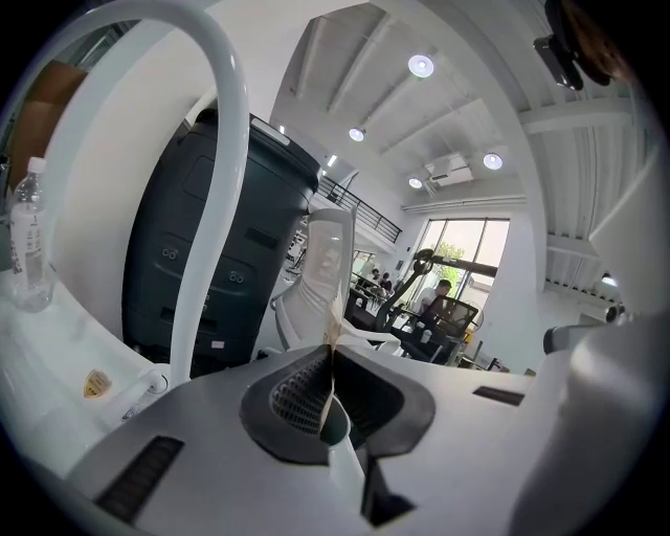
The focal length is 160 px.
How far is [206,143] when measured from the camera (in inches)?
12.19

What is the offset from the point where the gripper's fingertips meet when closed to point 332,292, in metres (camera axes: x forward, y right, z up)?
(0.380, -0.008, -0.021)

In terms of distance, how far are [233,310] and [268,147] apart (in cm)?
55.4

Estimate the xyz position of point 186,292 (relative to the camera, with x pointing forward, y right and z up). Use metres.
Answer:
(0.062, -0.073, -0.012)

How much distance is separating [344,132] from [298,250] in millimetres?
4558

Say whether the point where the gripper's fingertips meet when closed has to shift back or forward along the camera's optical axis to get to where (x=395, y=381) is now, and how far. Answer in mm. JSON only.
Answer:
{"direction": "back", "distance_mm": 57}

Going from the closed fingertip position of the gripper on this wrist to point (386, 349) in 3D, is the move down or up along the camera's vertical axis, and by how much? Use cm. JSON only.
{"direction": "down", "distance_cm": 26.5}

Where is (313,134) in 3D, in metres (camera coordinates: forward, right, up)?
(4.579, -0.668, 4.757)

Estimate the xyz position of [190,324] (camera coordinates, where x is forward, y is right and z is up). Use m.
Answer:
(0.066, -0.077, -0.030)

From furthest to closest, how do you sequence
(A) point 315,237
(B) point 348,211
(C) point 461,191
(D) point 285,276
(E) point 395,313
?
1. (C) point 461,191
2. (D) point 285,276
3. (E) point 395,313
4. (A) point 315,237
5. (B) point 348,211

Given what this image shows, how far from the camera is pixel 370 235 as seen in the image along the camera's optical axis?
20.470 feet

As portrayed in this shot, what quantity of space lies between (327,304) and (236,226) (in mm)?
375

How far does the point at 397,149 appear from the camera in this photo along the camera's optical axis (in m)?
4.549

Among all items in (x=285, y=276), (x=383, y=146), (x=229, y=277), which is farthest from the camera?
(x=383, y=146)

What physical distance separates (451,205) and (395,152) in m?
2.758

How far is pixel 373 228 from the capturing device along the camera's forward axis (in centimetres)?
623.5

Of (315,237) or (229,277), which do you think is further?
(315,237)

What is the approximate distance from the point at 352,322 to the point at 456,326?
95.6cm

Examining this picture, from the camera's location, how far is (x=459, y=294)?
396.4 centimetres

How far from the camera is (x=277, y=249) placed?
1.811 ft

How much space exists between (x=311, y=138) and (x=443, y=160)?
14.729 ft

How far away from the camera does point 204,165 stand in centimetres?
32.9

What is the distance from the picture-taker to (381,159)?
206.85 inches

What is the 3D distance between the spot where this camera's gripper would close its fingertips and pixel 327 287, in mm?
414

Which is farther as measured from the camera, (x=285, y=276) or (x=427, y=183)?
(x=427, y=183)

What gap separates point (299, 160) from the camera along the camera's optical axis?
1.427 ft

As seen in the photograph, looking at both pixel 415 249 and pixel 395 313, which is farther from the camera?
pixel 415 249
